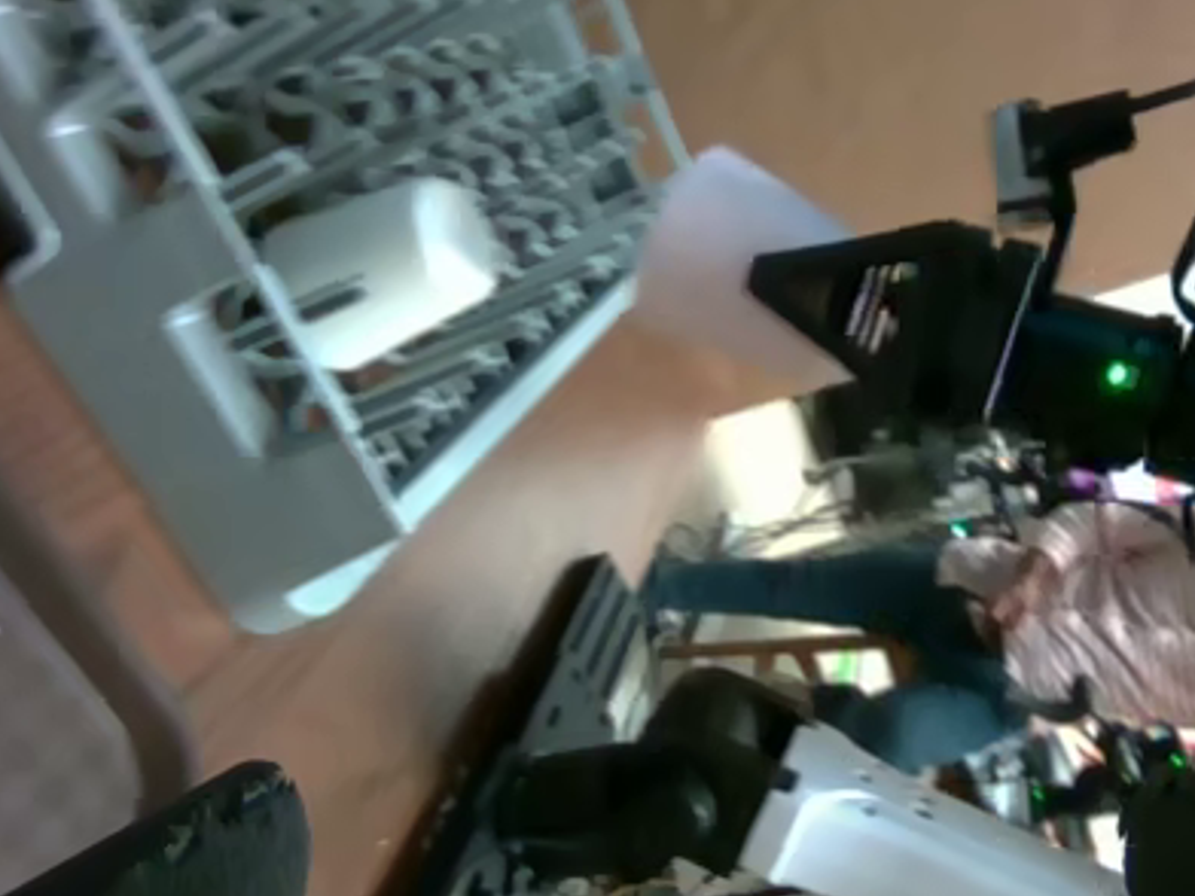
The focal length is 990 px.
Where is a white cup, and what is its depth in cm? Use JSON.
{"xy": [382, 260], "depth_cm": 41.9}
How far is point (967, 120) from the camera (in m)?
0.800
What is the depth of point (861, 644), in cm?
217.0
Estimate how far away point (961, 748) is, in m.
1.826
